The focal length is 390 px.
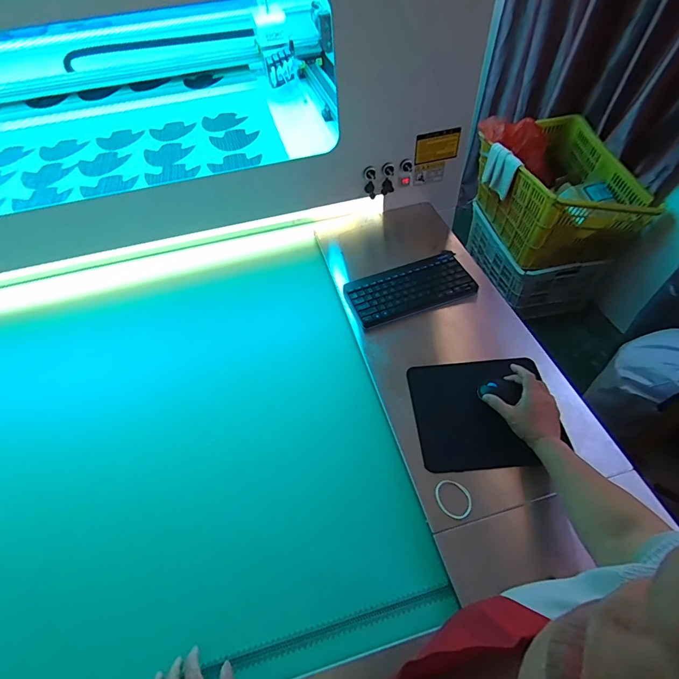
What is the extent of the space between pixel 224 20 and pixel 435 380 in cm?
208.2

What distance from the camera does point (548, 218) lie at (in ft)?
5.16

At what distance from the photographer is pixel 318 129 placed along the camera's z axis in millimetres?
1579

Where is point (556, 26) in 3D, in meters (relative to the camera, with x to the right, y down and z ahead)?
(0.935, -1.354, 1.678)

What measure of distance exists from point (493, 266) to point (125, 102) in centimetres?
201.2

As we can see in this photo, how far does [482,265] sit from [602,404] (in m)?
1.00

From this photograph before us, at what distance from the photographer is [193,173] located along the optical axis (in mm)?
1398

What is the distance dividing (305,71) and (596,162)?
1399mm

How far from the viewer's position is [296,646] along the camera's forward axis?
0.54m

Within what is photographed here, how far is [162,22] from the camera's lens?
1.87m

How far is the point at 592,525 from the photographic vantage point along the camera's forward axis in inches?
18.66

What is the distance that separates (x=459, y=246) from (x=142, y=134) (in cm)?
144.6

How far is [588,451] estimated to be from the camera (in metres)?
0.67

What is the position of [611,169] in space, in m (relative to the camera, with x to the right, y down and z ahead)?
(1.166, -0.728, 1.666)

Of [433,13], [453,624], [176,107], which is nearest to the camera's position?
[453,624]

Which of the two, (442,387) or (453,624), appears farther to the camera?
(442,387)

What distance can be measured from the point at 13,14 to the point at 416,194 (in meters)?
1.51

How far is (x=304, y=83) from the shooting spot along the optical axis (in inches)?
71.92

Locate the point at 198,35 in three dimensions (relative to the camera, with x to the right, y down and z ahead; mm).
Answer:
(-695, -1501, 1920)

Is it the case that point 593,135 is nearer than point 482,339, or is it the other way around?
point 482,339

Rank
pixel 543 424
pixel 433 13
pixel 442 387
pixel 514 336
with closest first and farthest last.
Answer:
pixel 543 424
pixel 442 387
pixel 514 336
pixel 433 13

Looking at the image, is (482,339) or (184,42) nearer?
(482,339)

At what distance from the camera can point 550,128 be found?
1.86 m
